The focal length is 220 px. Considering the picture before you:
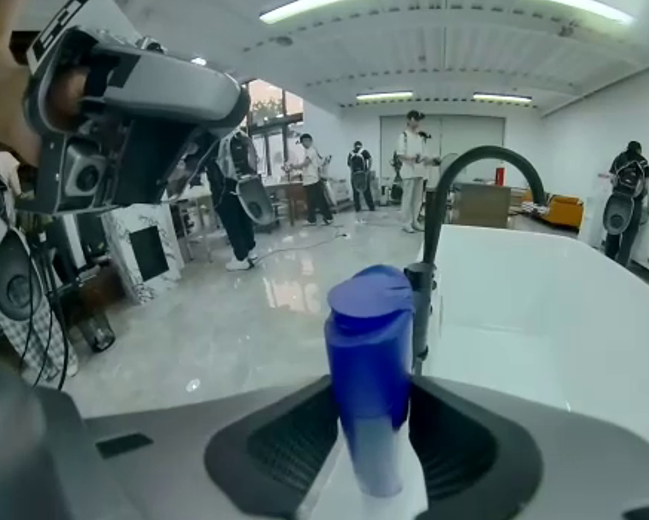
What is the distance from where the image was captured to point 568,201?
267.2 centimetres

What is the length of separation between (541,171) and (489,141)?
64.28 inches

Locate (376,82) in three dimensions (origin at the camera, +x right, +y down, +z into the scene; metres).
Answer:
(0.939, -3.765, 3.950)

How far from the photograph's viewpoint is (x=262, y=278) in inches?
82.81

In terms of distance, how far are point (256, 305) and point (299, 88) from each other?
4.727 m

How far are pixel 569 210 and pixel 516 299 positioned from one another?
14.327 feet

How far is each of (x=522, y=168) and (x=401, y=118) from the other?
598.9 cm

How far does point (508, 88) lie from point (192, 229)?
20.321 feet

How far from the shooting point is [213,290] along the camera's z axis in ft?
6.396

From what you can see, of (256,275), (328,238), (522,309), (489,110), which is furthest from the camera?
(489,110)

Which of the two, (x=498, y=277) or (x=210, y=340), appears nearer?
(x=498, y=277)

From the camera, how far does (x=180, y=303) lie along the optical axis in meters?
1.772

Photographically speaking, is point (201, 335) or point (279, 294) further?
point (279, 294)

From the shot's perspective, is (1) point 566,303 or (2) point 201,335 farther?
(2) point 201,335

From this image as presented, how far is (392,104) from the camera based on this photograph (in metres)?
4.948

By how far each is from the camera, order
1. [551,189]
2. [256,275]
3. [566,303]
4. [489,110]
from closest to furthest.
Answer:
[566,303] → [256,275] → [551,189] → [489,110]

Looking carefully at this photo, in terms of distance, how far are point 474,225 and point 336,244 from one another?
1652mm

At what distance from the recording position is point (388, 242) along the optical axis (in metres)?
2.804

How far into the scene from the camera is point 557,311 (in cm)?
63.6

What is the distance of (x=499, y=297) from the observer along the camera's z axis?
82.1 cm

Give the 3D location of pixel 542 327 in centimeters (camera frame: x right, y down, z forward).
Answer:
(97.4, 31.2, 69.8)

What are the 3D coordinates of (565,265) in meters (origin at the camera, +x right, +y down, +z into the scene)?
(1.012, 0.016, 0.624)

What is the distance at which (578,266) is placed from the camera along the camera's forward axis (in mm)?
554
